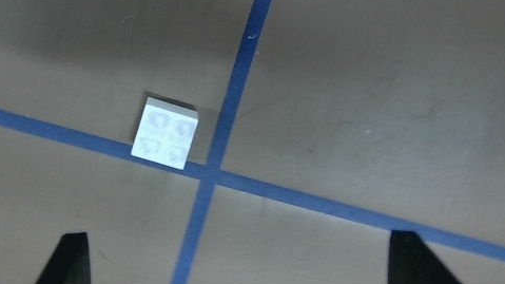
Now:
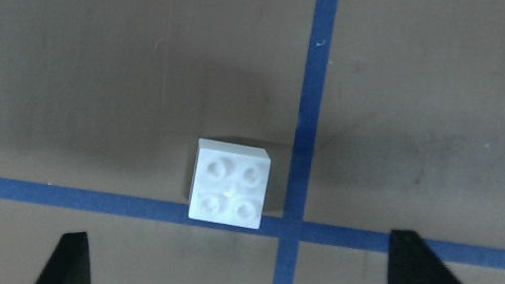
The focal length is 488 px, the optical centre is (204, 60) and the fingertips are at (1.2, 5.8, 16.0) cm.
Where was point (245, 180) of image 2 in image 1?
[176, 132]
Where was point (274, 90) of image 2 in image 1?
[210, 67]
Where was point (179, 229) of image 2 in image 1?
[124, 164]
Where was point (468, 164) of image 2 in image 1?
[351, 143]
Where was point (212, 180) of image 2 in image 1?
[152, 129]
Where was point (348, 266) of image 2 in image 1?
[250, 207]
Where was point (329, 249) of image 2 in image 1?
[237, 193]
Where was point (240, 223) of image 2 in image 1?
[169, 163]
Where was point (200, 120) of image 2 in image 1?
[150, 83]
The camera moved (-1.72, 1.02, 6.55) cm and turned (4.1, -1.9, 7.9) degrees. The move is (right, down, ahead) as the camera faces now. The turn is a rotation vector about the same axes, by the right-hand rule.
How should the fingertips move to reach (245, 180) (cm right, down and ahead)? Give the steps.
Same point in image 1: (176, 132)
Lens distortion: small
Without the rotation = (176, 132) rotated by (-4.1, 1.9, -7.9) degrees = (205, 170)
Parallax in x = 205 - 245 = -40 px
Pixels from centre = 205 - 204 = 1 px
Depth = (focal length * move right - pixels from centre * move ahead) / parallax = (488 * (-1.72) - 1 * 6.55) / (-40) = (-839.36 - 6.55) / (-40) = -845.91 / (-40) = 21.1 cm
Right of the camera = (x - centre x) * depth / focal length = (245 - 204) * 21.1 / 488 = 1.8 cm
Down from the camera = (y - centre y) * depth / focal length = (180 - 60) * 21.1 / 488 = 5.2 cm
Offset = (right, down, depth) - fingertips = (1.8, 5.2, 21.1) - (1.2, 5.8, 16.0) = (0.6, -0.6, 5.1) cm
Would closing now pinch that exact spot? no
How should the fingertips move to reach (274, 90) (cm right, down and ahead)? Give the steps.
Same point in image 1: (210, 67)
Lens distortion: small
Without the rotation = (210, 67) rotated by (-4.1, 1.9, -7.9) degrees = (230, 100)
Parallax in x = 230 - 274 = -44 px
Pixels from centre = 230 - 204 = 26 px
Depth = (focal length * move right - pixels from centre * move ahead) / parallax = (488 * (-1.72) - 26 * 6.55) / (-44) = (-839.36 - 170.3) / (-44) = -1009.66 / (-44) = 22.9 cm
Right of the camera = (x - centre x) * depth / focal length = (274 - 204) * 22.9 / 488 = 3.3 cm
Down from the camera = (y - centre y) * depth / focal length = (90 - 60) * 22.9 / 488 = 1.4 cm
Offset = (right, down, depth) - fingertips = (3.3, 1.4, 22.9) - (1.2, 5.8, 16.0) = (2.1, -4.4, 6.9) cm
Would closing now pinch that exact spot? no
